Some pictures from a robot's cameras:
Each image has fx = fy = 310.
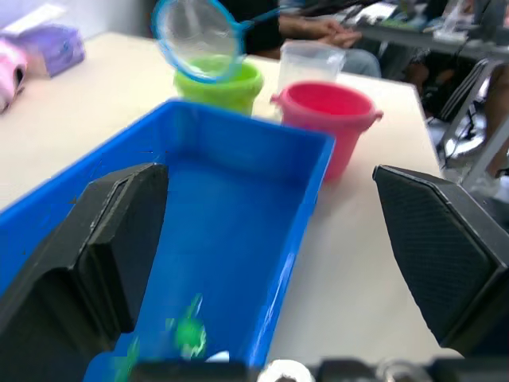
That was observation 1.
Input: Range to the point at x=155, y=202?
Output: It's about 0.084 metres away.
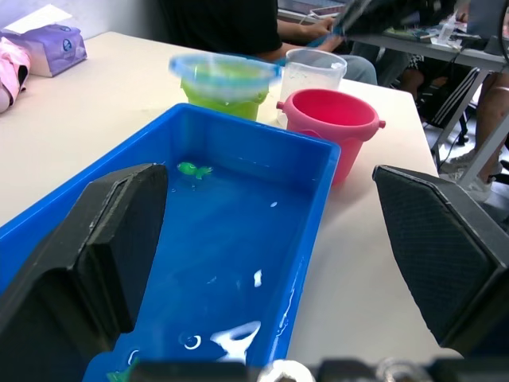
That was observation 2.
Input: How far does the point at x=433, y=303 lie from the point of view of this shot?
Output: Estimated at 0.070 metres.
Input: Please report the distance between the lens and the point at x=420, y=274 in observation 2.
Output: Close to 0.075 metres.
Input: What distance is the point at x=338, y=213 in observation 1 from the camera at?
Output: About 0.331 metres from the camera.
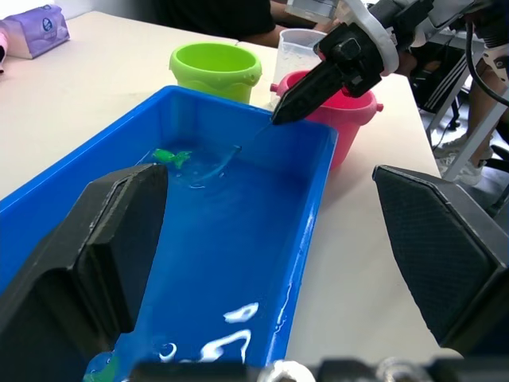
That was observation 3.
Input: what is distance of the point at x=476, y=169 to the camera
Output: Maybe 1.514 metres.
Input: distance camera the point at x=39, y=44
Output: The depth is 0.527 metres.
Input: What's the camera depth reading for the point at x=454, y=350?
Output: It's about 0.066 metres away.
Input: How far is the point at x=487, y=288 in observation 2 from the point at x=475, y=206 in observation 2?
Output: My estimate is 0.018 metres.
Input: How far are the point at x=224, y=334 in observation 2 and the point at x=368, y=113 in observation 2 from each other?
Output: About 0.290 metres.
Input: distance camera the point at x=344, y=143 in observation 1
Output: It's roughly 0.331 metres from the lens.
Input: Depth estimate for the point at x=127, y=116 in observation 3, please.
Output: It's about 0.280 metres away.
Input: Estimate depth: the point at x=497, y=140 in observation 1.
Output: Close to 1.212 metres.
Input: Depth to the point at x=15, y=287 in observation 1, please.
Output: It's 0.051 metres away.
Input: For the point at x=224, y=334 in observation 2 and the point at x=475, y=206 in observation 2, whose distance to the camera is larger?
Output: Farther: the point at x=224, y=334 in observation 2
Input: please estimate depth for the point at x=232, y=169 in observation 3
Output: About 0.337 metres.
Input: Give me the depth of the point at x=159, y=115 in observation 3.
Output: About 0.320 metres from the camera.
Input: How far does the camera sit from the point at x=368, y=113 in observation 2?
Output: 0.368 metres from the camera.
